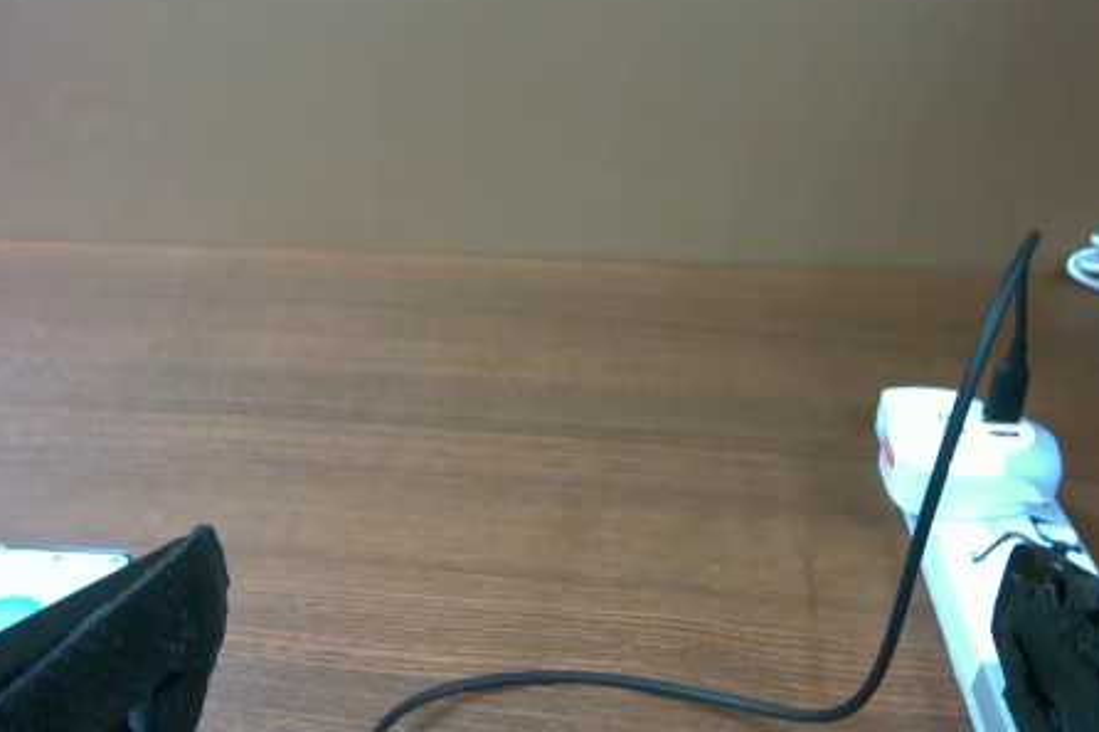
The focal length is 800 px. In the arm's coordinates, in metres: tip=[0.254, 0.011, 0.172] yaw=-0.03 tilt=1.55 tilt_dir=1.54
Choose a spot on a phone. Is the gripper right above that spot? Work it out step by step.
Phone: pixel (16, 580)
Spot straight below the gripper: below the image
Gap right in the image ≈ -0.244 m
Gap up in the image ≈ 0.168 m
Image right, in the arm's axes = (cos(yaw), sin(yaw)) = (cos(-0.03), sin(-0.03)) = (1.000, -0.030)
Image up, in the arm's axes = (-sin(yaw), cos(yaw)) = (0.030, 1.000)
Move = gap right × image right + gap up × image up = -0.244 × (1.000, -0.030) + 0.168 × (0.030, 1.000) = (-0.239, 0.175) m
Goal = tip + move = (0.254, 0.011) + (-0.239, 0.175) = (0.015, 0.186) m
Distance to move = √((-0.239)² + 0.175²) = 0.296 m
Lined up (within 0.02 m)? 0.296 ≥ 0.02, so no
